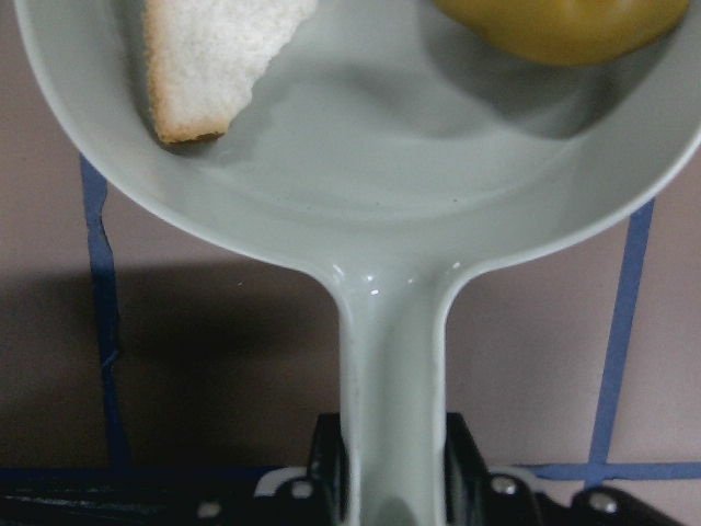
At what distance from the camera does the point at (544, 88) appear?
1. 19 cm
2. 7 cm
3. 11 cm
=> 1. 19 cm
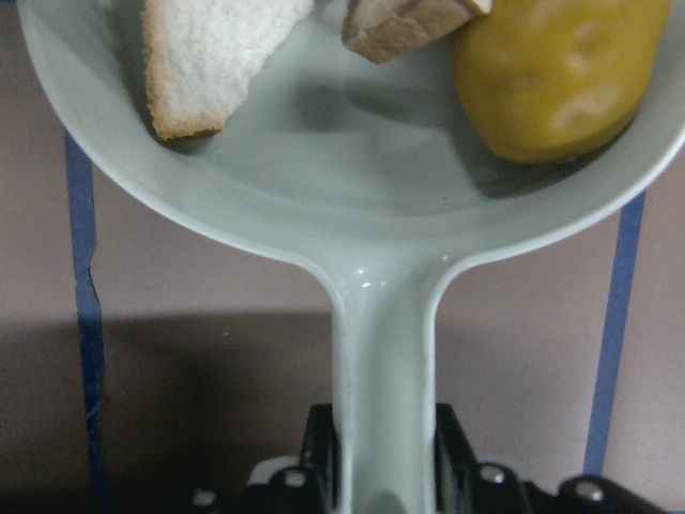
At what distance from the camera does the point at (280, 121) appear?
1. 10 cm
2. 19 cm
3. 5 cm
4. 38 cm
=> 2. 19 cm
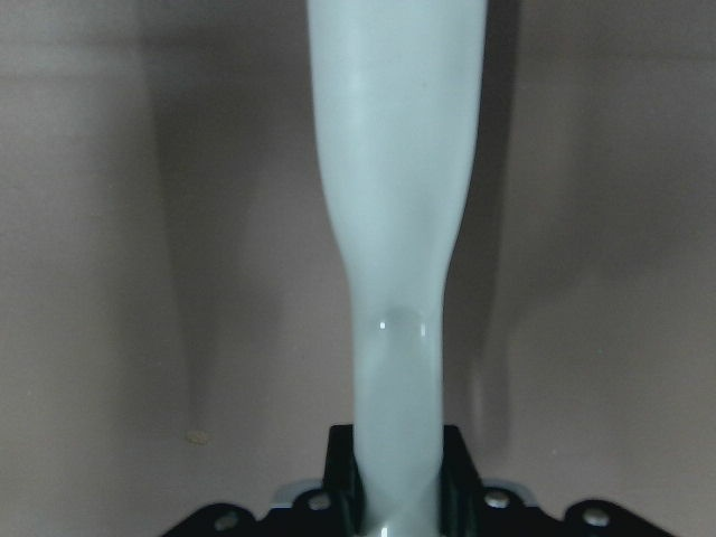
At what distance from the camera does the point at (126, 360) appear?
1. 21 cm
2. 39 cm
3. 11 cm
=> 1. 21 cm
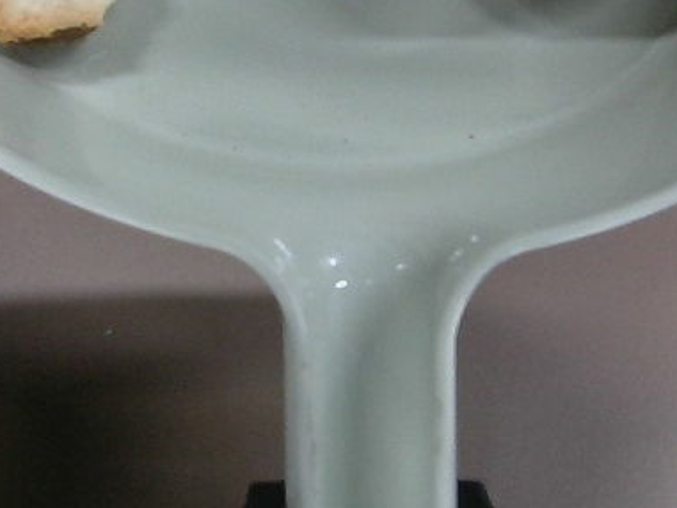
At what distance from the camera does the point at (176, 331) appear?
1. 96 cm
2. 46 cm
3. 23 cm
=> 3. 23 cm
